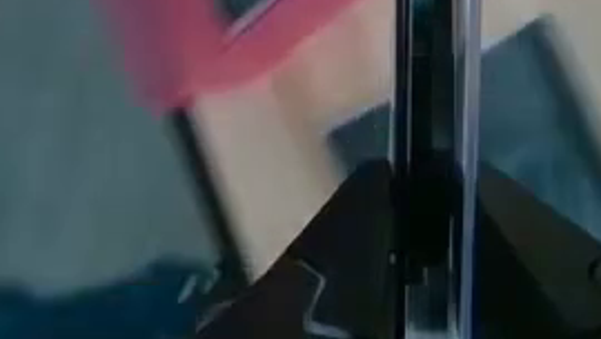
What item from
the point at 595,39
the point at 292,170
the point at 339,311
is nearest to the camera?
the point at 339,311

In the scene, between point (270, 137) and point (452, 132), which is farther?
point (270, 137)

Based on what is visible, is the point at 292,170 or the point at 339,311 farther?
the point at 292,170

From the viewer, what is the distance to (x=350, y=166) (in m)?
0.411

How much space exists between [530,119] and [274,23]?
6.25 inches

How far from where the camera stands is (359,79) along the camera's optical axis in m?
0.401

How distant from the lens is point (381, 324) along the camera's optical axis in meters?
0.065

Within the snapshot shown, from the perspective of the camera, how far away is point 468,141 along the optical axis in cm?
9.0

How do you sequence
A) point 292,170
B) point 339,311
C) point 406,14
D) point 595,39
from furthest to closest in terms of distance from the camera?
point 292,170, point 595,39, point 406,14, point 339,311

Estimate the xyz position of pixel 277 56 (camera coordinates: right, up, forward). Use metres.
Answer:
(-0.013, 0.066, 0.423)

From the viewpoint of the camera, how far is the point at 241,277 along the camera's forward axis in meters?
0.464

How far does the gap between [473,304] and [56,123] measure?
1.886 metres

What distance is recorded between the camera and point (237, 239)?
46.4 centimetres

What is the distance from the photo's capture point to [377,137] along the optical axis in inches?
15.65

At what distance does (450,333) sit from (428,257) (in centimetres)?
1.1

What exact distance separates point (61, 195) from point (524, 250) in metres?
1.905

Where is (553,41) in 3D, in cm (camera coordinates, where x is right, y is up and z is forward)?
(12.2, 6.1, 33.5)

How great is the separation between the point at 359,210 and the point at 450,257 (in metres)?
0.015

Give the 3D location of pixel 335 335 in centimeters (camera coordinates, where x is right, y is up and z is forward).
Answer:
(0.3, -1.3, 6.1)

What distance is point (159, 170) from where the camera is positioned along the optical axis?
5.462 feet

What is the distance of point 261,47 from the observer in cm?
40.6

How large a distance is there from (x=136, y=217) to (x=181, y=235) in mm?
143
